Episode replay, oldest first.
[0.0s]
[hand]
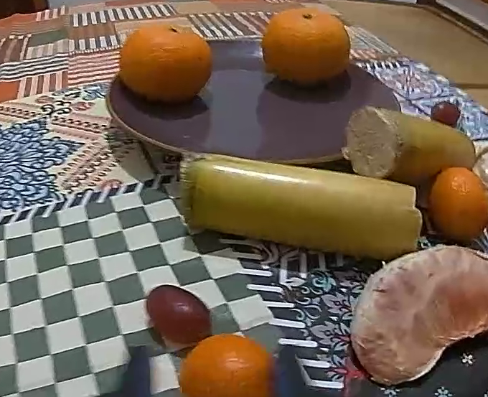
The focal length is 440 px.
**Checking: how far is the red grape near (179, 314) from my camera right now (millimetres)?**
155

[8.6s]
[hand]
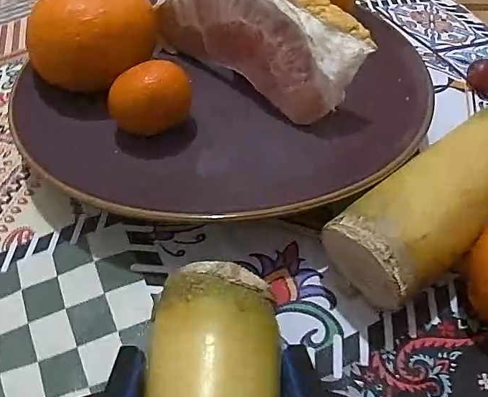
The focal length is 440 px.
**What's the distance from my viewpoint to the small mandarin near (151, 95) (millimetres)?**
162

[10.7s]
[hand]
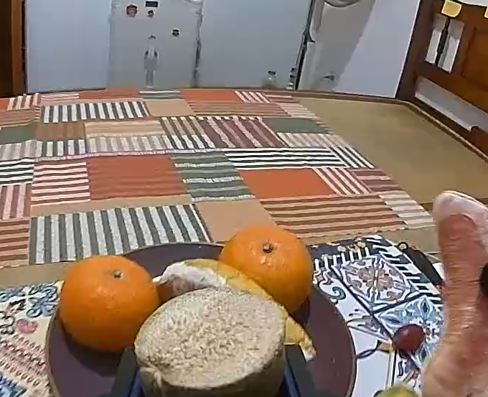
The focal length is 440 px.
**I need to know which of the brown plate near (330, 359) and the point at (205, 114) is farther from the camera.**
point at (205, 114)

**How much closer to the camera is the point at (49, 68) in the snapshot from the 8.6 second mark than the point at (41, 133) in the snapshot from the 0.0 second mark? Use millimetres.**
103

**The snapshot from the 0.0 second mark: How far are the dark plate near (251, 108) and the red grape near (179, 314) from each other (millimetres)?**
179

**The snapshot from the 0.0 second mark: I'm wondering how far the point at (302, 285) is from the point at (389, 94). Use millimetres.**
174

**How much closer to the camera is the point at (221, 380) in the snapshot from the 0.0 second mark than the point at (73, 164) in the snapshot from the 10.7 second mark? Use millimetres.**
742

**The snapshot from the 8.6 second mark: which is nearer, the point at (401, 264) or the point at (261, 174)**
point at (401, 264)

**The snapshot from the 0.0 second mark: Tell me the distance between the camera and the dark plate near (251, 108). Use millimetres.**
298

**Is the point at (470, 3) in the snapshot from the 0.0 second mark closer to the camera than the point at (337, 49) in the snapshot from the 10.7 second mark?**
Yes.

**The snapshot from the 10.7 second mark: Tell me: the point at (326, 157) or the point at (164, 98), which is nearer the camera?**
point at (326, 157)

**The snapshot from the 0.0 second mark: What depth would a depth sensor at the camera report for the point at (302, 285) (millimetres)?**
187

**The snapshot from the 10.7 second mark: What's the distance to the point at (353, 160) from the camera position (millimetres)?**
1082

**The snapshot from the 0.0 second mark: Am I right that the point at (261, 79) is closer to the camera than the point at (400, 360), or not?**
No.

